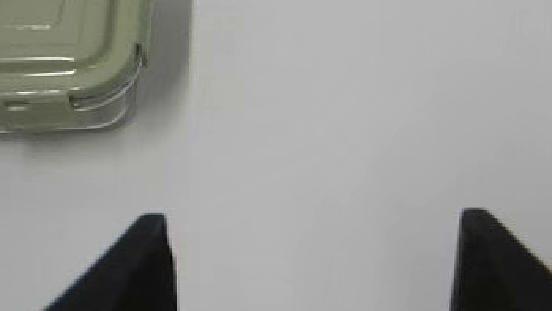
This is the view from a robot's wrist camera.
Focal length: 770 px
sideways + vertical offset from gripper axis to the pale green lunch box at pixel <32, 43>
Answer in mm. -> Left by 119 millimetres and down by 46 millimetres.
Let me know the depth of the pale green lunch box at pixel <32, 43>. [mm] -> Roughly 346 millimetres.
